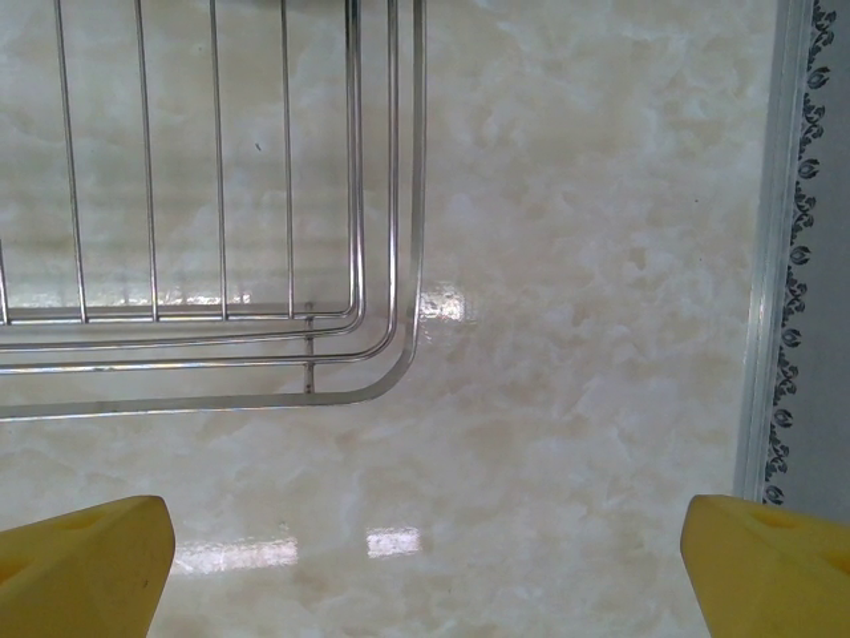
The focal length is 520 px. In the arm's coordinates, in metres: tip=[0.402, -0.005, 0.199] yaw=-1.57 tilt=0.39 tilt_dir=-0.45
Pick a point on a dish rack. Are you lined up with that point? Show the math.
Dish rack: pixel (234, 269)
Spot straight below the gripper: (362, 357)
Gap right in the picture ≈ -0.063 m
Gap up in the picture ≈ 0.047 m
Picture right, in the arm's axes = (cos(yaw), sin(yaw)) = (cos(-1.57), sin(-1.57)) = (0.001, -1.000)
Picture up, in the arm's axes = (-sin(yaw), cos(yaw)) = (1.000, 0.001)
Move = gap right × picture right + gap up × picture up = -0.063 × (0.001, -1.000) + 0.047 × (1.000, 0.001) = (0.047, 0.063) m
Goal = tip + move = (0.402, -0.005) + (0.047, 0.063) = (0.449, 0.058) m
Distance to move = √(0.047² + 0.063²) = 0.079 m
Lined up (within 0.02 m)? 0.079 ≥ 0.02, so no
